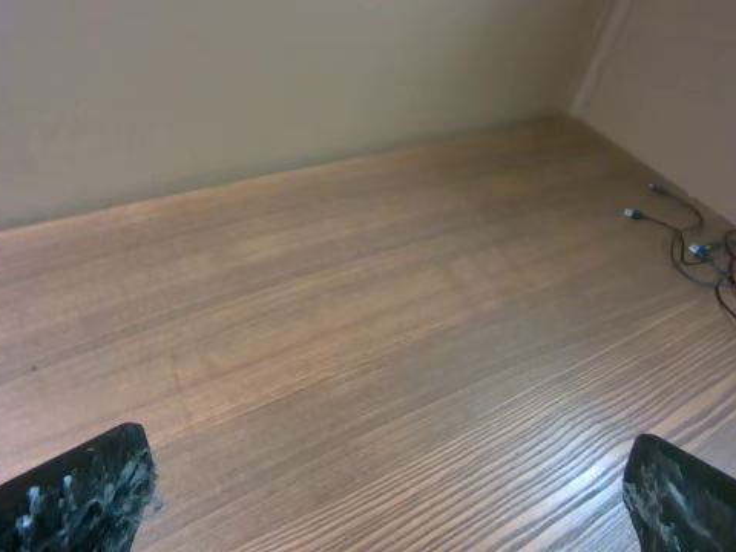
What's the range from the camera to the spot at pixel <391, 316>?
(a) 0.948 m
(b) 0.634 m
b
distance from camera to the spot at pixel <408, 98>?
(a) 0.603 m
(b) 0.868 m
b
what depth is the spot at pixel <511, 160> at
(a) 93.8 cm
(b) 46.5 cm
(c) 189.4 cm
a
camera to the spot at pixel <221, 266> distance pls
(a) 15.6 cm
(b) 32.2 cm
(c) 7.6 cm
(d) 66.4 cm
d
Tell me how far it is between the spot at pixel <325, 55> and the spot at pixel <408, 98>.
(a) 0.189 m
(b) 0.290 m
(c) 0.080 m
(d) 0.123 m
a
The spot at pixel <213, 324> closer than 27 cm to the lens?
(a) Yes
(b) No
b
